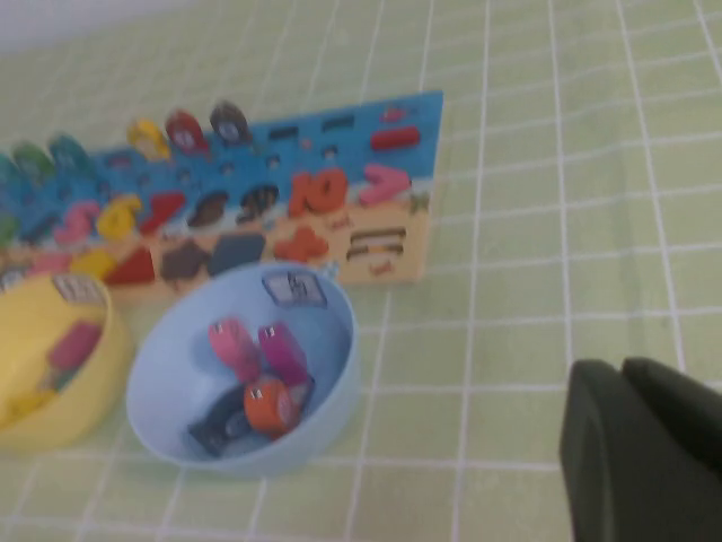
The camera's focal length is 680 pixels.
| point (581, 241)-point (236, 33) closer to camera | point (581, 241) |
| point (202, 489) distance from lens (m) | 0.344 |
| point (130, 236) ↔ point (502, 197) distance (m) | 0.269 |
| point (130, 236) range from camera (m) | 0.499 |
